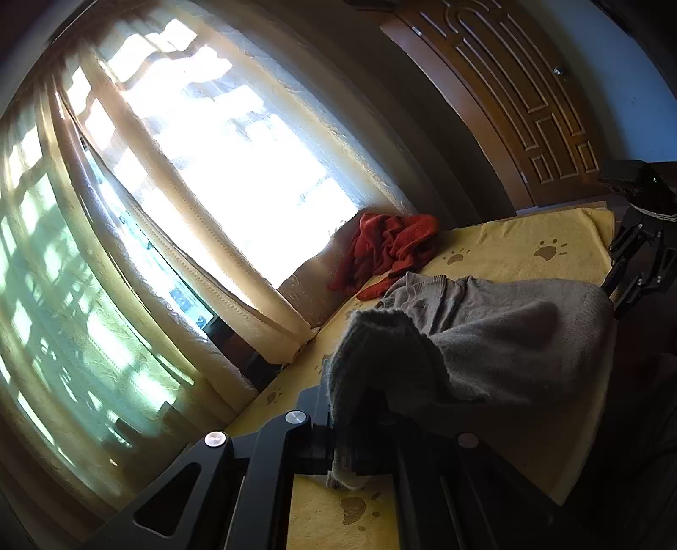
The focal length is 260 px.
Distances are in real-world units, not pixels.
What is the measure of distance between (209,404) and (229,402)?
56 mm

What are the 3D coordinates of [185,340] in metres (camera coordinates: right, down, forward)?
(-0.366, 0.099, 0.521)

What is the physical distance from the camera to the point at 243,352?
26.07 inches

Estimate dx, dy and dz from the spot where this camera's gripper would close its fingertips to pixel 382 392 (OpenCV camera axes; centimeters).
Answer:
(1.4, -0.1, -4.3)

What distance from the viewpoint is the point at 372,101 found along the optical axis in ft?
2.38

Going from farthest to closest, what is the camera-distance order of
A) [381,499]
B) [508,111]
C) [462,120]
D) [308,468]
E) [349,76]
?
[508,111] > [462,120] > [349,76] > [381,499] > [308,468]

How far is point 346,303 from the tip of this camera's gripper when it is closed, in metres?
0.61

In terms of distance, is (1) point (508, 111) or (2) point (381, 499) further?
(1) point (508, 111)

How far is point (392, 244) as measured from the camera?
2.272 feet

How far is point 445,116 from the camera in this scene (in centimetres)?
84.4

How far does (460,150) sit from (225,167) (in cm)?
90.8

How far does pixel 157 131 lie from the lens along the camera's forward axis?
488mm

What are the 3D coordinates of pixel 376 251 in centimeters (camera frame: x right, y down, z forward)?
(9.7, -13.3, 72.3)

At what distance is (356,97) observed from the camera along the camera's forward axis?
692mm

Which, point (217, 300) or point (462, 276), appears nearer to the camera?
point (462, 276)

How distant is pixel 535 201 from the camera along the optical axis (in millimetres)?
1583

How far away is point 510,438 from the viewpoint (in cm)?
18.0

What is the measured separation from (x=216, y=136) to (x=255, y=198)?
23.6 cm

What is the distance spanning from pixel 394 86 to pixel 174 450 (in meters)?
1.48

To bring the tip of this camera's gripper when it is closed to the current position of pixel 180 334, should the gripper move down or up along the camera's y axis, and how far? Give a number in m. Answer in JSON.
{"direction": "down", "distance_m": 0.050}

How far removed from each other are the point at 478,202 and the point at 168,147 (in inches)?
45.75

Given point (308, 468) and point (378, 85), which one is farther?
point (378, 85)

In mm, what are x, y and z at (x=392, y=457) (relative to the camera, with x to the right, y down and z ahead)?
(15, 47, 66)

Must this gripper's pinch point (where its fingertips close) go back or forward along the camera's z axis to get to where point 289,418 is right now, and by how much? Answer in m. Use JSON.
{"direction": "back", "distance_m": 0.053}

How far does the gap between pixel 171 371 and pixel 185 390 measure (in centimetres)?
7.0

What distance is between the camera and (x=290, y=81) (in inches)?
21.87

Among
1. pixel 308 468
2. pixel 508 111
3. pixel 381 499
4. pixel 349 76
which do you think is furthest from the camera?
pixel 508 111
